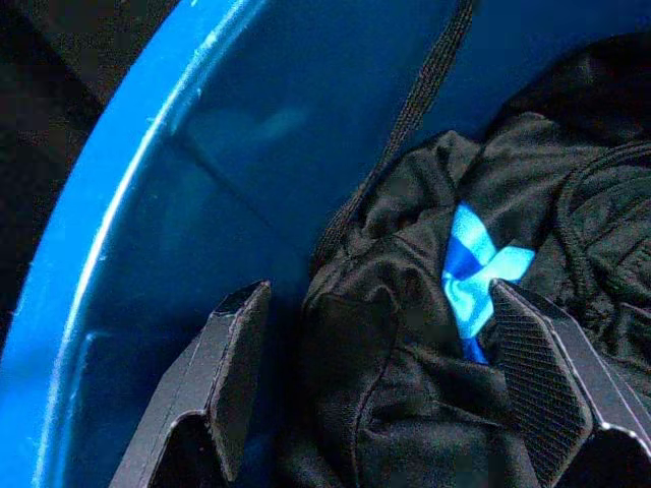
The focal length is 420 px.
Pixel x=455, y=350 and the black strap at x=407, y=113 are 3.7 in apart.
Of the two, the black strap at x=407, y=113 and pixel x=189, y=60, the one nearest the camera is pixel x=189, y=60.
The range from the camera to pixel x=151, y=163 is 3.0 in.
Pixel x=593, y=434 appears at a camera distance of 2.6 in.
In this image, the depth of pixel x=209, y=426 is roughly 2.7 in.
